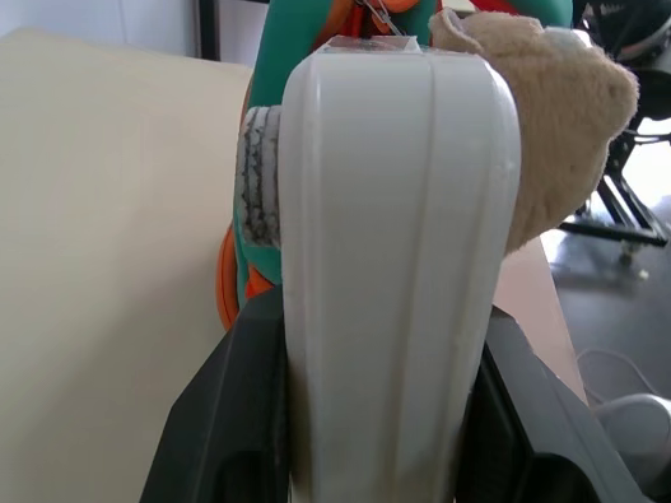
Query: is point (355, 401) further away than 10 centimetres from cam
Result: No.
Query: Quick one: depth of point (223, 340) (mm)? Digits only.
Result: 69
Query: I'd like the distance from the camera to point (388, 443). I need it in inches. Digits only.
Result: 2.6
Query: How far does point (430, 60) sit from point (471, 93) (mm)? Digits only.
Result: 7
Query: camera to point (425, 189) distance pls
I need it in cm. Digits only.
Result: 5.8
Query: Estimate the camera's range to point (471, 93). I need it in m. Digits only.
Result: 0.059
